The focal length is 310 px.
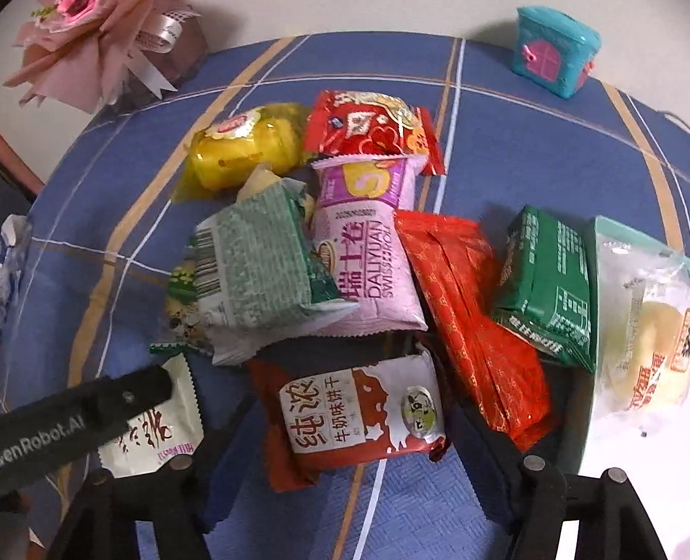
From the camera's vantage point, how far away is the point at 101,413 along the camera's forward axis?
0.328 ft

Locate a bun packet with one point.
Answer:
[654,340]

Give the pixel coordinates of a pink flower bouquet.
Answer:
(106, 26)

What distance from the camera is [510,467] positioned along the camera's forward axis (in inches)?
2.39

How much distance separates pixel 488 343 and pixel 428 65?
284 millimetres

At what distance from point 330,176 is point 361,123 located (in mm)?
42

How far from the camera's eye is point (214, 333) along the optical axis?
0.125 metres

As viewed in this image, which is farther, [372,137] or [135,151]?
[135,151]

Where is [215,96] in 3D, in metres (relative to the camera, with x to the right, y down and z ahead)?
(-0.148, -0.214, 0.292)

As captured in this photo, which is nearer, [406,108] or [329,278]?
[329,278]

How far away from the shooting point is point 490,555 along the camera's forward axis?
0.305 feet

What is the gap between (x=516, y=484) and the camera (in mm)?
55

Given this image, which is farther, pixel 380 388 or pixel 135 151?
pixel 135 151

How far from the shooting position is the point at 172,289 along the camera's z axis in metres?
0.160

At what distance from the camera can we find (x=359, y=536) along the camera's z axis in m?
0.109

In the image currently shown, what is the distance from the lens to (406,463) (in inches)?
4.81

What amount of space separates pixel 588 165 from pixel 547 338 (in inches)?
6.85

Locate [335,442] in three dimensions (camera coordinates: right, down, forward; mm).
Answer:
(-4, 63, 109)

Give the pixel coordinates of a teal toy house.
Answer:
(555, 51)

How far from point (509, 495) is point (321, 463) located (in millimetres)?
78
